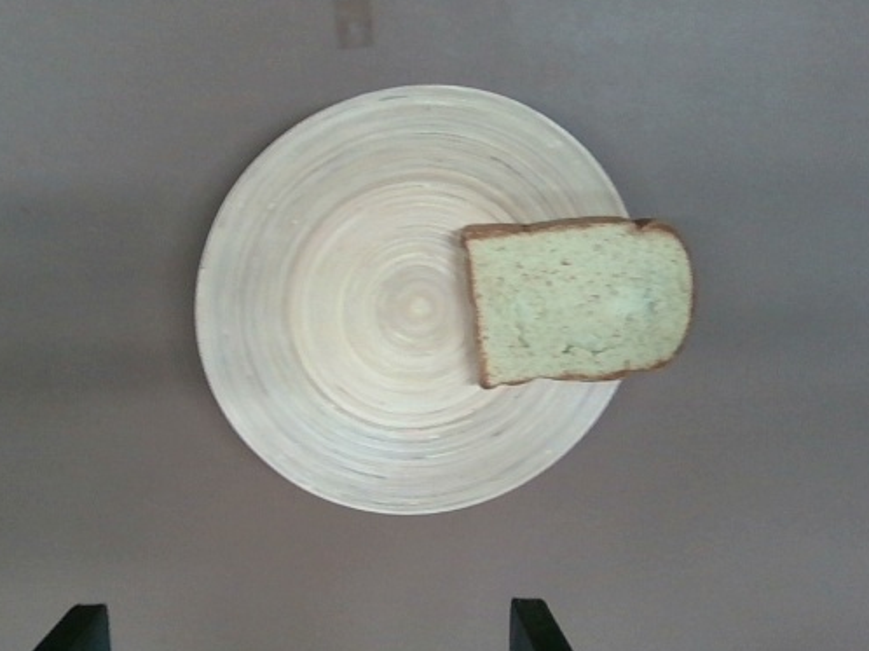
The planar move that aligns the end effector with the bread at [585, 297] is 161 mm to the right and 77 mm up.
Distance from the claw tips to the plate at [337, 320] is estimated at 334 mm.
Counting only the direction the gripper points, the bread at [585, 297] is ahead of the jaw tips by 289 mm.
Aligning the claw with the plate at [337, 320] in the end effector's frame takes 4 mm to the left and 61 mm up.
